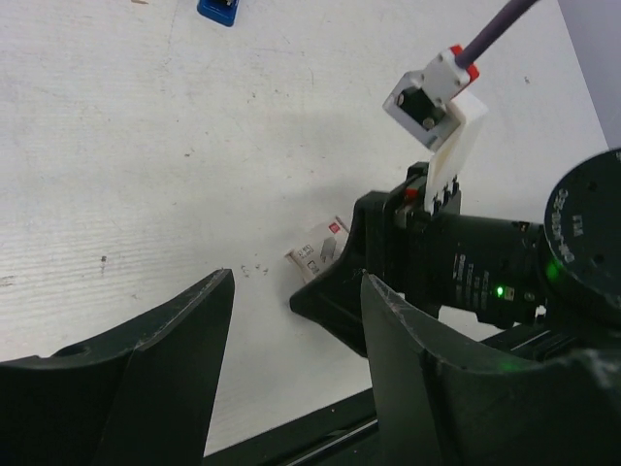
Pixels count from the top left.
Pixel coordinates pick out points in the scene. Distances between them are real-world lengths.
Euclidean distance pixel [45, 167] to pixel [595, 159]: 0.294 metres
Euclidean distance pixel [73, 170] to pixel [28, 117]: 0.043 metres
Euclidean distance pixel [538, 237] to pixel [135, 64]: 0.296 metres
